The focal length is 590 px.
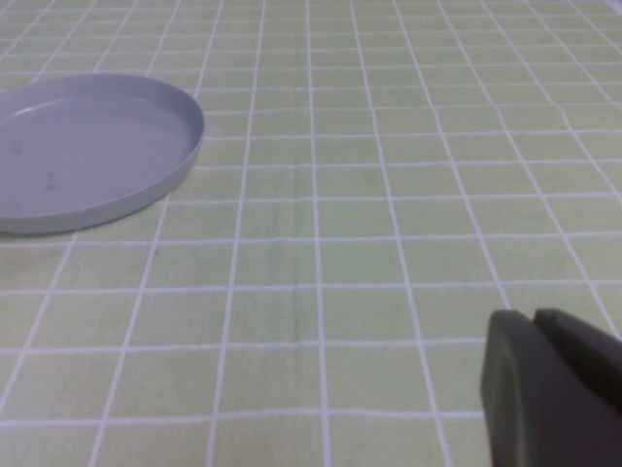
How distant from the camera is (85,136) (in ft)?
1.552

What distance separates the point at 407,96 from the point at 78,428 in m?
0.387

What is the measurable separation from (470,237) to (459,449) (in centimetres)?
15.3

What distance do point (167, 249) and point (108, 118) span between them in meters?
0.183

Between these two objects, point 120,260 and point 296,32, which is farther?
point 296,32

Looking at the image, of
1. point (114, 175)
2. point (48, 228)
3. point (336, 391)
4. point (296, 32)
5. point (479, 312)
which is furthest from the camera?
point (296, 32)

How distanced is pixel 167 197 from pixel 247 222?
6.5cm

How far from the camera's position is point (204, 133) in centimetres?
45.1

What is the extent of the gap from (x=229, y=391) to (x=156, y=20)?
515 mm

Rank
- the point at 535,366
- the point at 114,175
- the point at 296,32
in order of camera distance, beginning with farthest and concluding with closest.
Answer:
the point at 296,32 → the point at 114,175 → the point at 535,366

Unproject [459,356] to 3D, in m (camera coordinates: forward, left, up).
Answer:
(0.306, -0.078, -0.057)

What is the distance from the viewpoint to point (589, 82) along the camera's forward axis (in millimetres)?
550

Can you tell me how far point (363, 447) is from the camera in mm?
268

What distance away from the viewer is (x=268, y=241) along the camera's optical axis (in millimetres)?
377

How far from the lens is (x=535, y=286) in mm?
345

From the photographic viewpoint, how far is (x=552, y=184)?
424mm

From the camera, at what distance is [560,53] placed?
0.599m

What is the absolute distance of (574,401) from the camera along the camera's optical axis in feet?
0.267

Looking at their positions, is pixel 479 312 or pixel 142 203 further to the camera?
pixel 142 203

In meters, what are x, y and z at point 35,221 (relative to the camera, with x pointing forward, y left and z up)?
(0.367, 0.169, 0.015)

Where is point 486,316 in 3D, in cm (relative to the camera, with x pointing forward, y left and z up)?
(32.8, -9.8, -3.9)

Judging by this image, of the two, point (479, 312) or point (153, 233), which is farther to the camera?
point (153, 233)

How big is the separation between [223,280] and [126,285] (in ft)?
0.183
